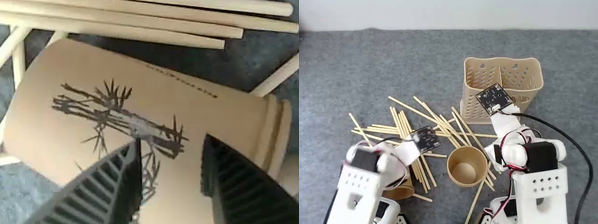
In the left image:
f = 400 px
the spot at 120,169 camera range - 115 millimeters.
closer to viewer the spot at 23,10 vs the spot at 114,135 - The spot at 114,135.
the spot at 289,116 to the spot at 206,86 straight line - 30 millimeters.
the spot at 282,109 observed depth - 137 millimeters.
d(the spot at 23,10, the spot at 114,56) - 48 millimeters.
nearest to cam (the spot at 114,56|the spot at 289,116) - The spot at 289,116.
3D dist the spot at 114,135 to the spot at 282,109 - 58 millimeters.
